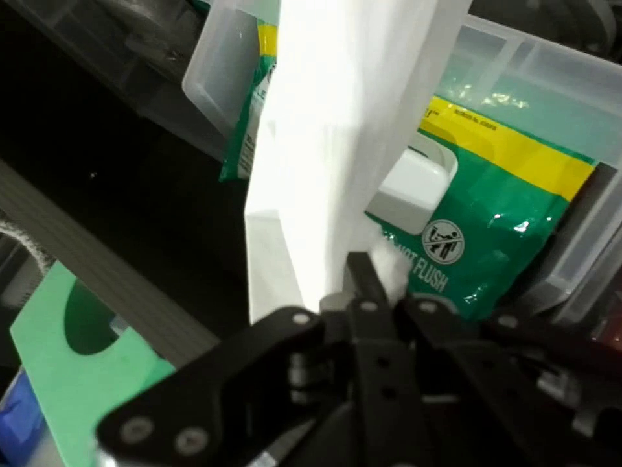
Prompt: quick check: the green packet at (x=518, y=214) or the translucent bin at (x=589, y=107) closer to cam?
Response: The translucent bin.

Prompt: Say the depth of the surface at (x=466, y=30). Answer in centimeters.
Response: 27.3cm.

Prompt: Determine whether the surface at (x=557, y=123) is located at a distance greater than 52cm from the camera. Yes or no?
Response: No.

